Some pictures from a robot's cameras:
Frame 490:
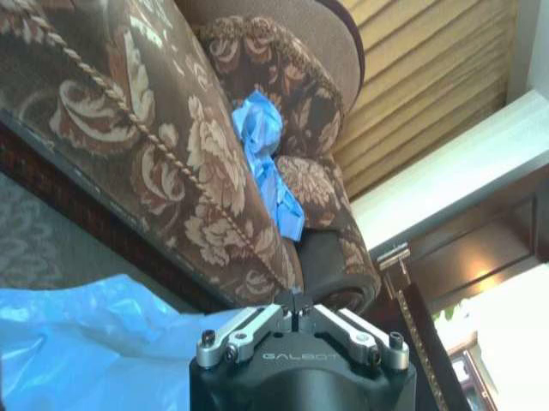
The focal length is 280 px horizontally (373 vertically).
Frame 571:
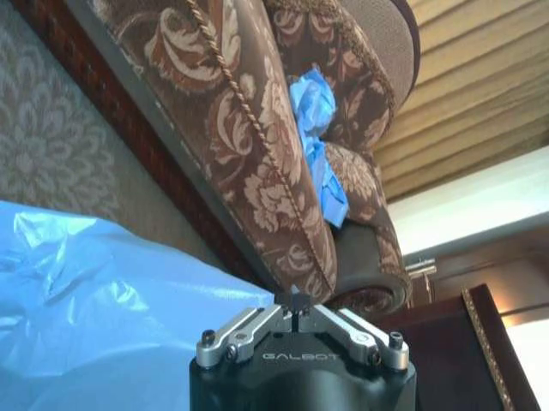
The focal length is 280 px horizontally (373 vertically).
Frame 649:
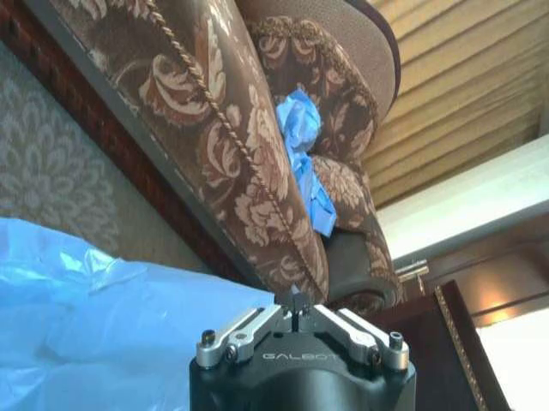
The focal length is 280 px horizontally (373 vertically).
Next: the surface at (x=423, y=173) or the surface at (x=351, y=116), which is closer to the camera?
The surface at (x=351, y=116).
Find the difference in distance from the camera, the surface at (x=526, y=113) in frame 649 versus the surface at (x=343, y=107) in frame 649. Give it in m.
1.227 m.
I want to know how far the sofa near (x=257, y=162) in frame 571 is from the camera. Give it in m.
0.707 m.
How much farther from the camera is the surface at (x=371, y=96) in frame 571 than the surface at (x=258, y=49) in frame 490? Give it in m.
0.238 m.
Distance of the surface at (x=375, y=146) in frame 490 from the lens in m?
2.936 m.
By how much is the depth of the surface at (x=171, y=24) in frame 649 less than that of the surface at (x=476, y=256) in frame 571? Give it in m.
1.591 m.
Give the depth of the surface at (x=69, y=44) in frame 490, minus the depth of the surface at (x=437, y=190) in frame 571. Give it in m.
-1.977 m.
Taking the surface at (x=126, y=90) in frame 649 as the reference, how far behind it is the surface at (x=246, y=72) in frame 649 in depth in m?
0.240 m.
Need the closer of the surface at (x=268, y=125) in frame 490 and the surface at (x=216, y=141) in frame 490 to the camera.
The surface at (x=216, y=141) in frame 490.
